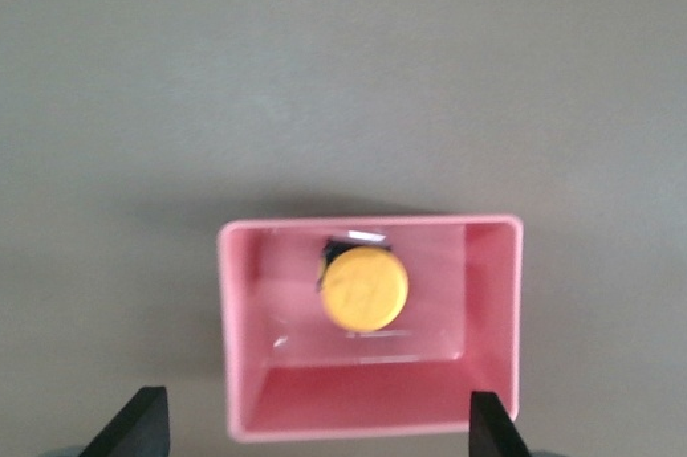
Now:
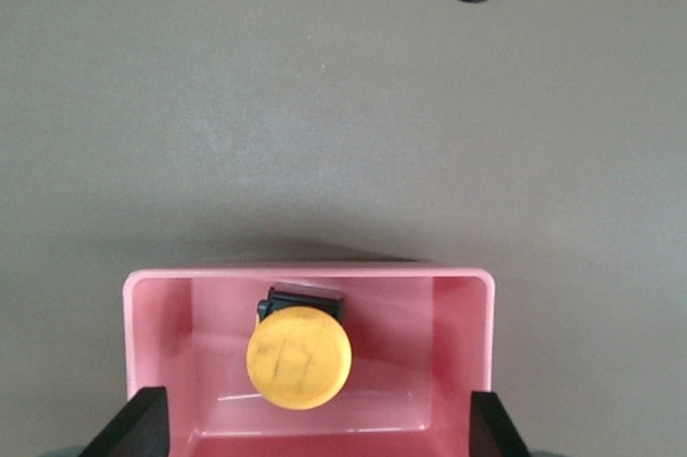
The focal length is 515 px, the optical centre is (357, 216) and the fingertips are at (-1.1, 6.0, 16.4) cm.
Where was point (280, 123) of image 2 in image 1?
[330, 97]
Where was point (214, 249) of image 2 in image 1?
[278, 207]
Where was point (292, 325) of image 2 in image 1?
[359, 262]
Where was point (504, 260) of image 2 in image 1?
[526, 211]
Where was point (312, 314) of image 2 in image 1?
[375, 253]
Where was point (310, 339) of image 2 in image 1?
[375, 273]
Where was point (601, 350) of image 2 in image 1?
[610, 288]
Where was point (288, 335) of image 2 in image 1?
[357, 270]
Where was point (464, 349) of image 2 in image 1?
[496, 282]
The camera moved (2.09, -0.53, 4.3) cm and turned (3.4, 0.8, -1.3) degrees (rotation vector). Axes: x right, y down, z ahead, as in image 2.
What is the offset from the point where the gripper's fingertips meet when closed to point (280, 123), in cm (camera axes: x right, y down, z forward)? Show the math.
Same point in image 1: (330, 97)
Lens distortion: small
With the camera's turn undone = (330, 97) rotated by (-3.4, -0.8, 1.3) degrees = (325, 128)
Shift in x = 325 - 280 = 45 px
Pixels from centre = 325 - 357 = -32 px
Depth = (focal length * move right - pixels from centre * move ahead) / shift = (515 * 2.09 - (-32) * 4.3) / 45 = (1076.35 - (-137.6)) / 45 = 1213.95 / 45 = 27.0 cm
Right of the camera = (x - centre x) * depth / focal length = (280 - 357) * 27.0 / 515 = -4.0 cm
Down from the camera = (y - centre y) * depth / focal length = (123 - 216) * 27.0 / 515 = -4.9 cm
Offset = (right, down, depth) - fingertips = (-4.0, -4.9, 27.0) - (-1.1, 6.0, 16.4) = (-2.9, -10.9, 10.6) cm
Would the fingertips close on that exact spot? no
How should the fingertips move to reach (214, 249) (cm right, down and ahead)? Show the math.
Same point in image 1: (278, 207)
Lens distortion: small
With the camera's turn undone = (278, 207) rotated by (-3.4, -0.8, 1.3) degrees = (270, 236)
Shift in x = 270 - 214 = 56 px
Pixels from centre = 270 - 357 = -87 px
Depth = (focal length * move right - pixels from centre * move ahead) / shift = (515 * 2.09 - (-87) * 4.3) / 56 = (1076.35 - (-374.1)) / 56 = 1450.45 / 56 = 25.9 cm
Right of the camera = (x - centre x) * depth / focal length = (214 - 357) * 25.9 / 515 = -7.2 cm
Down from the camera = (y - centre y) * depth / focal length = (249 - 216) * 25.9 / 515 = 1.7 cm
Offset = (right, down, depth) - fingertips = (-7.2, 1.7, 25.9) - (-1.1, 6.0, 16.4) = (-6.1, -4.3, 9.5) cm
Would the fingertips close on that exact spot? no
